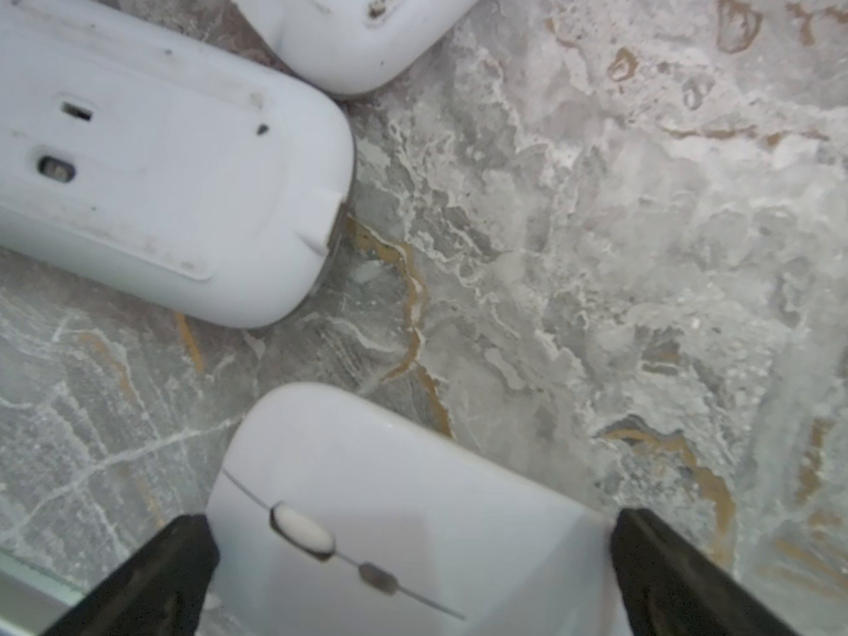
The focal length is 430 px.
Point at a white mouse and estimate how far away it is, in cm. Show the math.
Pixel: (80, 135)
Opposite edges: (39, 258), (131, 17)
Size in pixels = sqrt((131 - 39)^2 + (258 - 17)^2) = 258 px
Physical size ≈ 5.1 cm
Depth = focal length * physical size / size in pixels = 430 * 5.1 / 258 = 8.5 cm
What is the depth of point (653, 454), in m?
0.12
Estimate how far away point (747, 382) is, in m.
0.12
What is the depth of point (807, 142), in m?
0.12
